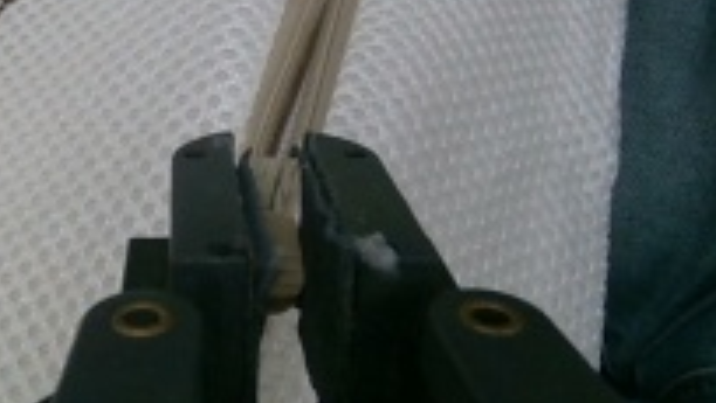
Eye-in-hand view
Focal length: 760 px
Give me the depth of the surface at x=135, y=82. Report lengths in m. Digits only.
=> 0.164
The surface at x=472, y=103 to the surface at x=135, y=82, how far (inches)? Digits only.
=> 3.0
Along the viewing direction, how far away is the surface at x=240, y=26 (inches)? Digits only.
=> 6.9
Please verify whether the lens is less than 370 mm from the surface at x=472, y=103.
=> Yes.
